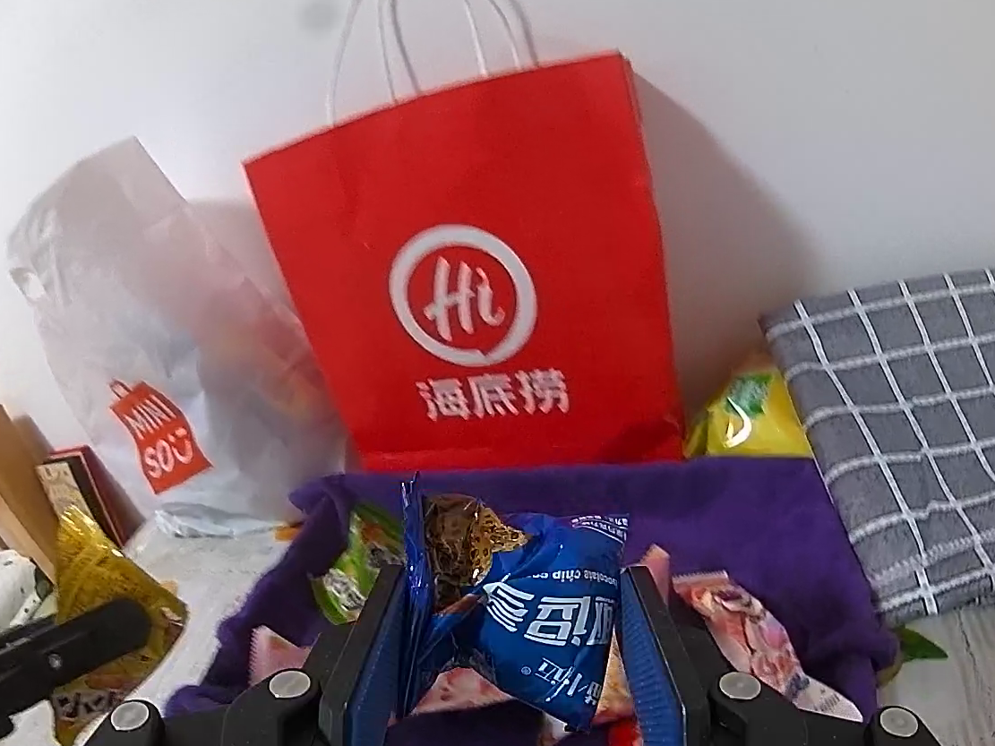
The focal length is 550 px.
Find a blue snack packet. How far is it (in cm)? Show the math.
Location: (531, 623)
Edges: (410, 597), (615, 616)
Size in the image = √((615 − 410)² + (616 − 597)²) = 206 px
True size ≈ 4.2 cm
Distance from the camera = focal length × true size / size in the image = 550 × 4.2 / 206 = 11.2 cm
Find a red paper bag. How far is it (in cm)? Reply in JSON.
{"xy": [467, 240], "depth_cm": 27.9}
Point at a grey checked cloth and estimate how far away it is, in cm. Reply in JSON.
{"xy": [959, 491], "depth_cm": 23.7}
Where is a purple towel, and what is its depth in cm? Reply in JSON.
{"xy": [760, 518], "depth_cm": 29.4}
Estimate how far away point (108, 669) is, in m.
0.140
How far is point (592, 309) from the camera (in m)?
0.291
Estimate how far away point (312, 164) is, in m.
0.266
